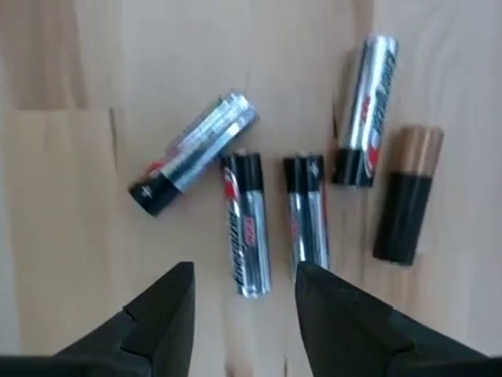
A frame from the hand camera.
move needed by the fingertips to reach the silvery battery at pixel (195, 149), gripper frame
left by 14 mm, up by 32 mm, forward by 29 mm
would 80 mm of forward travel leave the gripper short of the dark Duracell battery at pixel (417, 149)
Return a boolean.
false
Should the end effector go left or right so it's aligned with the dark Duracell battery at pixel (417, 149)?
right
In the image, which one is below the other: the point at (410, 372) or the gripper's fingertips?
the point at (410, 372)
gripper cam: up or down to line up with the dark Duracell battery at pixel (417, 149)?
up
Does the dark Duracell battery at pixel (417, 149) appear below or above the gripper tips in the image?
above
